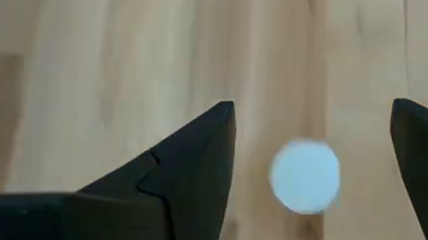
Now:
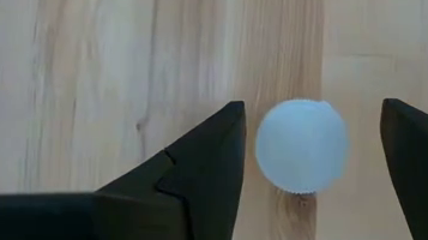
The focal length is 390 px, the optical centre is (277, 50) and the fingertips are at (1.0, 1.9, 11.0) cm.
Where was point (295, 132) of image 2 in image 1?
[302, 165]
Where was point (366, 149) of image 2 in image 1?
[365, 181]
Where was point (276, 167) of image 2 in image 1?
[288, 190]
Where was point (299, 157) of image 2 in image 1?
[305, 183]
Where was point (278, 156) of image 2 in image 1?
[289, 184]
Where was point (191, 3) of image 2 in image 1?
[220, 67]
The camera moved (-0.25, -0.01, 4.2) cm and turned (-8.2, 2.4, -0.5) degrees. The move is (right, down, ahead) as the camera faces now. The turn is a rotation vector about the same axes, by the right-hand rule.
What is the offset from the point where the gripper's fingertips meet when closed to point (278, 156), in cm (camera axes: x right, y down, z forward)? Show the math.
Match in image 1: (289, 184)
Lens distortion: small
Corrected for the turn = (289, 184) rotated by (8.2, -2.4, 0.5) degrees = (272, 124)
Parallax in y = 124 − 156 = -32 px
Pixels from centre = 124 − 50 = 74 px
Depth = (focal length × move down − pixels from centre × move ahead) / parallax = (390 × (-0.01) − 74 × 4.2) / (-32) = (-3.9 − 310.8) / (-32) = -314.7 / (-32) = 9.8 cm
Right of the camera = (x − centre x) × depth / focal length = (278 − 277) × 9.8 / 390 = 0.0 cm
Down from the camera = (y − centre y) × depth / focal length = (156 − 50) × 9.8 / 390 = 2.7 cm
Offset = (right, down, depth) − fingertips = (0.0, 2.7, 9.8) − (1.0, 1.9, 11.0) = (-1.0, 0.8, -1.2) cm
Is that point where the fingertips would close? yes
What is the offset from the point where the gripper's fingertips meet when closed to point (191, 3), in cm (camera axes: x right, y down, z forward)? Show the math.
Match in image 1: (220, 67)
Lens distortion: small
Corrected for the turn = (220, 67) rotated by (8.2, -2.4, 0.5) degrees = (203, 10)
Parallax in x = 203 − 191 = 12 px
Pixels from centre = 203 − 277 = -74 px
Depth = (focal length × move right − pixels from centre × move ahead) / parallax = (390 × (-0.25) − (-74) × 4.2) / 12 = (-97.5 − (-310.8)) / 12 = 213.3 / 12 = 17.8 cm
Right of the camera = (x − centre x) × depth / focal length = (191 − 277) × 17.8 / 390 = -3.9 cm
Down from the camera = (y − centre y) × depth / focal length = (3 − 50) × 17.8 / 390 = -2.1 cm
Offset = (right, down, depth) − fingertips = (-3.9, -2.1, 17.8) − (1.0, 1.9, 11.0) = (-4.9, -4.0, 6.8) cm
Is that point where the fingertips would close? no
